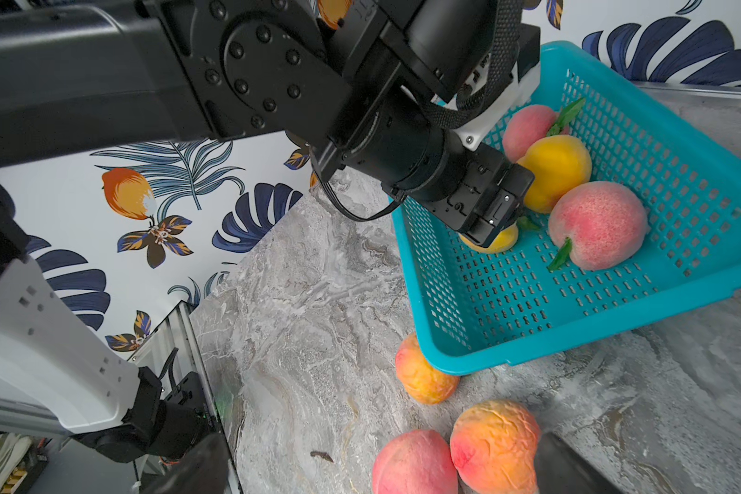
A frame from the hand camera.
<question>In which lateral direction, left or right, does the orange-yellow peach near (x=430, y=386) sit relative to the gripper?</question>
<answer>right</answer>
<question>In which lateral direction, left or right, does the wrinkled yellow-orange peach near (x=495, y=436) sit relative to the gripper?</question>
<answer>right</answer>
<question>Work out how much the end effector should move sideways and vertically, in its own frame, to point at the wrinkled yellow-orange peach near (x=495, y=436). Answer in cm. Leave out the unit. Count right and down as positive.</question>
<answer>[8, 12]</answer>
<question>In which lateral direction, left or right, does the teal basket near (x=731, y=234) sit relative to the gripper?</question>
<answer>right</answer>
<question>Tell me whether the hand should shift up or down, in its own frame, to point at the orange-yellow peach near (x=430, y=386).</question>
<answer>down</answer>
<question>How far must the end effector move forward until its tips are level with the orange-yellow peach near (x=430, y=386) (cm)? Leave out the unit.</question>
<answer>16</answer>
